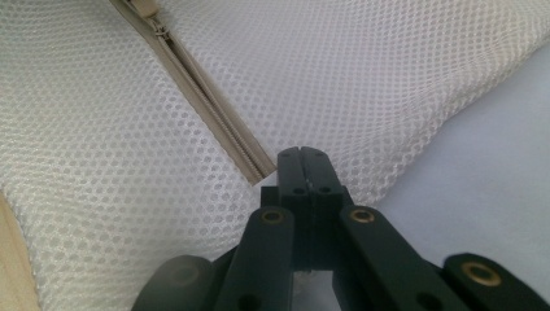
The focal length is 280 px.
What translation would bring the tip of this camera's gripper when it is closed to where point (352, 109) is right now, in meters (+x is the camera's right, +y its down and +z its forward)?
(0.024, -0.026, 0.007)

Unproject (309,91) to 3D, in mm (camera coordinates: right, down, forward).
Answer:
(15, -28, 124)

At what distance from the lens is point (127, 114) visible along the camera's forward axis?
10.8 cm

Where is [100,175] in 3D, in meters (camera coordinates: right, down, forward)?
(-0.058, 0.007, 0.094)

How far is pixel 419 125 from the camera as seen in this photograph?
4.08 inches

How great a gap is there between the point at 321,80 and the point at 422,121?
0.047 m

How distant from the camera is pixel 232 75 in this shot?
0.397ft

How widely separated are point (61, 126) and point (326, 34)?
13.2 cm

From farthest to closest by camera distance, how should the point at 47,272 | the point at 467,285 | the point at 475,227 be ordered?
1. the point at 475,227
2. the point at 47,272
3. the point at 467,285

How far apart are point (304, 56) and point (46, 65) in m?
0.118

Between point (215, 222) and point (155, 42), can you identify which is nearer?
point (215, 222)

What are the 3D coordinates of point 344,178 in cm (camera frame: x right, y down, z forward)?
(2.3, 0.8, 9.3)

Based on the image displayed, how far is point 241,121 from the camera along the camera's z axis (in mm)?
107

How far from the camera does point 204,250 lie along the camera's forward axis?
0.273 ft

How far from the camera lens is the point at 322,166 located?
0.086 meters

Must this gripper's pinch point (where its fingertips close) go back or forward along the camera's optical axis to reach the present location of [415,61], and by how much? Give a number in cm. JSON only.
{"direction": "forward", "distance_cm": 2.8}

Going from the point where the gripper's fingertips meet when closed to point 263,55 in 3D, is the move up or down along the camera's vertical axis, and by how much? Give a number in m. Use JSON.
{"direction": "up", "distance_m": 0.056}

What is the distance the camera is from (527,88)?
15.0 centimetres

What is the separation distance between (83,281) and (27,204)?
31 mm

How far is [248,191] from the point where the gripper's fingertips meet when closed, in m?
0.028

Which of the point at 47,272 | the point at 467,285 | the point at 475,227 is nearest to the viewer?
the point at 467,285

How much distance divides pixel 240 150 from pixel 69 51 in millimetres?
99

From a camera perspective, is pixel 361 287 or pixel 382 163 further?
pixel 382 163

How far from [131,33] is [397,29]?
13.7 cm

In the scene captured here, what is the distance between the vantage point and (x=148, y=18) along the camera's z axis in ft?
0.439

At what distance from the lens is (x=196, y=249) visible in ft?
0.274

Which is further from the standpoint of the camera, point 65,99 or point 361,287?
point 65,99
